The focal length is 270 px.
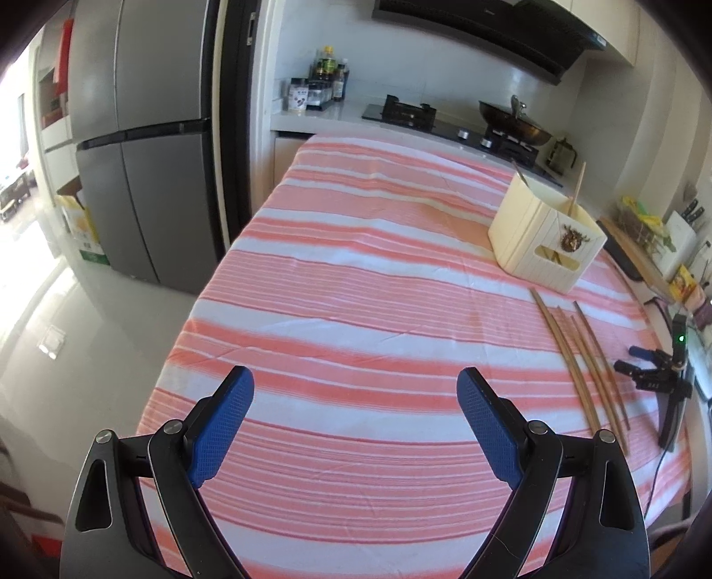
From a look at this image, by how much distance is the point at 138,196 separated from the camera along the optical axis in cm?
76.9

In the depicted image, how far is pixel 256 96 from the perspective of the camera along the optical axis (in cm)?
53.7

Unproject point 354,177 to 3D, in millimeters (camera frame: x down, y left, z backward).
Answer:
(-226, -1, -496)

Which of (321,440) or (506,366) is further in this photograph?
(506,366)

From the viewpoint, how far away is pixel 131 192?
0.757 m

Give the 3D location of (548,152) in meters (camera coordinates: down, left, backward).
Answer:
(-0.725, -0.999, -1.004)

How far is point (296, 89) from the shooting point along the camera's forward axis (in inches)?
24.35

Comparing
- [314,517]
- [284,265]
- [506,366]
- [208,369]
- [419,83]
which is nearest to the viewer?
[314,517]

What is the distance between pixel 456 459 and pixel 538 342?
7.56 inches

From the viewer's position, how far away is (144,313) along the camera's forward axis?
1031 mm

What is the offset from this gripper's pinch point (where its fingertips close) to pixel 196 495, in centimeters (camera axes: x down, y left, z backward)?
(1.4, 3.8, 8.5)

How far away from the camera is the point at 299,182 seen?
0.451 metres

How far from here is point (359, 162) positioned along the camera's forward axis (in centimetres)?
55.5

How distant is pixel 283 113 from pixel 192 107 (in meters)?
0.276

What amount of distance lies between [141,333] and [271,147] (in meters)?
0.979

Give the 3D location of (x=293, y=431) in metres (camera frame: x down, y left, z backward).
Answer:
(0.100, 0.045, -0.181)

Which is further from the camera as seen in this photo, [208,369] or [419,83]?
[419,83]

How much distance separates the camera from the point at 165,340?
0.975m

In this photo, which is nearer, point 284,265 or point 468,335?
point 468,335

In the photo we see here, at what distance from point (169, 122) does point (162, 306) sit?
84.4 centimetres

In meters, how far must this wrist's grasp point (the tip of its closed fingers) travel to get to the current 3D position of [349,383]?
0.094

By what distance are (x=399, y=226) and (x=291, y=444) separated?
31.9 cm

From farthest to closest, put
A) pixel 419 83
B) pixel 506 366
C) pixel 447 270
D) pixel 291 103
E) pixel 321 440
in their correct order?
pixel 419 83 > pixel 291 103 > pixel 447 270 > pixel 506 366 > pixel 321 440

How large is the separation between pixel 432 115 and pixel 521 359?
90.0 centimetres

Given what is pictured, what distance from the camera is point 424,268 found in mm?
334

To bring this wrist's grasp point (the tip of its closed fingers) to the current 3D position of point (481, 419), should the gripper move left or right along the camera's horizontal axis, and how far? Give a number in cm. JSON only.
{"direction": "right", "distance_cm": 4.8}

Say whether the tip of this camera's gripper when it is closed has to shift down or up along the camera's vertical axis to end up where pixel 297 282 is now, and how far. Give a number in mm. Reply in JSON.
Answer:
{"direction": "up", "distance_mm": 48}
